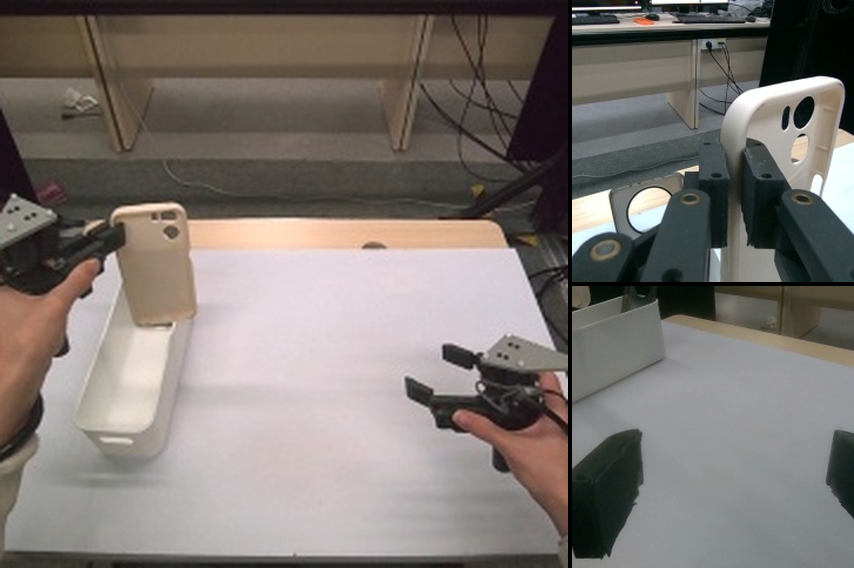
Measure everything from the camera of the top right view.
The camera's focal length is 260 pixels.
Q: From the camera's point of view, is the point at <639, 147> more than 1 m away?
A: Yes
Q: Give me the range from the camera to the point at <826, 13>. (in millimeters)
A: About 1267 mm
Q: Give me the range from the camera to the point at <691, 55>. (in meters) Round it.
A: About 1.64 m
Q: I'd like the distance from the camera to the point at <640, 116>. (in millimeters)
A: About 2103 mm
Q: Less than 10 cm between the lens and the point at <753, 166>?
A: Yes
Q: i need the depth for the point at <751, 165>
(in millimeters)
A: About 86 mm
